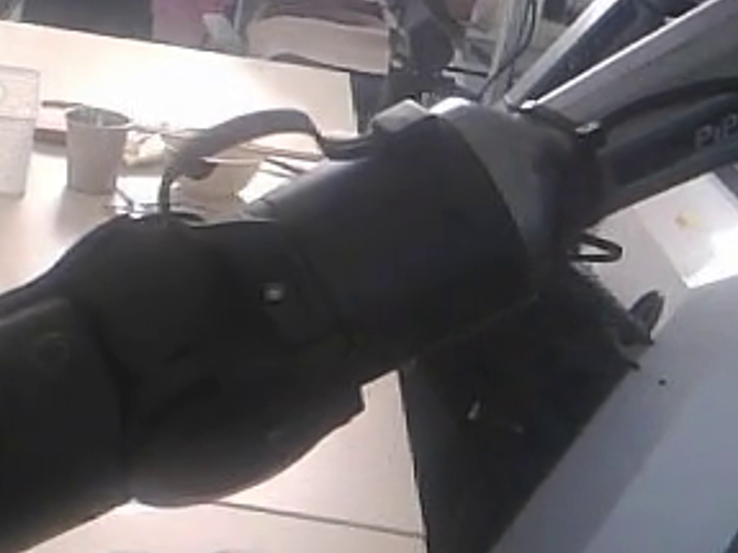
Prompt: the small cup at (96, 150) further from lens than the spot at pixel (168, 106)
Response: No.

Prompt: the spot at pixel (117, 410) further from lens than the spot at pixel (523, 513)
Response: No.

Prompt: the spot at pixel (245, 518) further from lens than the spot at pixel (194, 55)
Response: No.

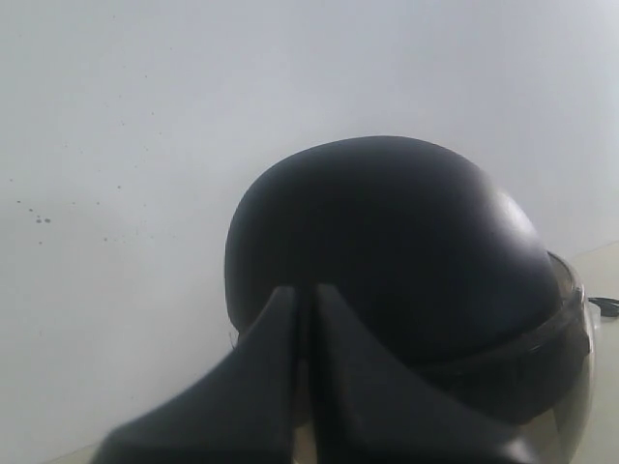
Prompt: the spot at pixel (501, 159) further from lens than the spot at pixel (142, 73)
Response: Yes.

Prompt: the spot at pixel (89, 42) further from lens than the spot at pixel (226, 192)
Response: No.

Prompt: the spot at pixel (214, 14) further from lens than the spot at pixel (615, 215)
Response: No.

